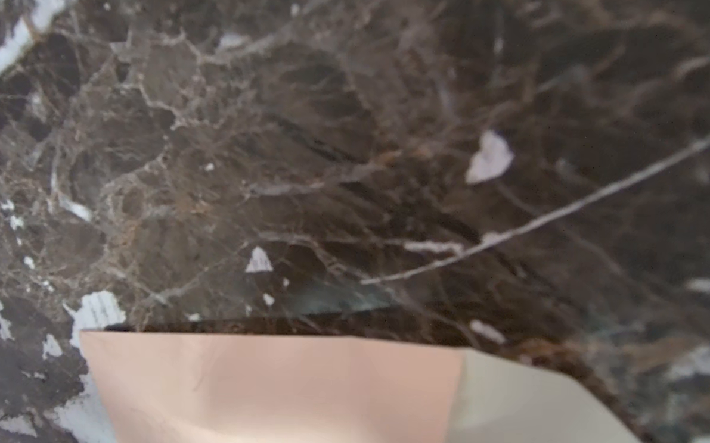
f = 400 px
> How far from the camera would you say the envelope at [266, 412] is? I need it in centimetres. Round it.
10 cm
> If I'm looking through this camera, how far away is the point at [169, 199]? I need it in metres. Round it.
0.09 m
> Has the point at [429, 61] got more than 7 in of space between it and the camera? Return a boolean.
False
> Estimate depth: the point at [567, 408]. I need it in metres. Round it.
0.09 m
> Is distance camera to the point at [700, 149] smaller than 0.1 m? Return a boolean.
True
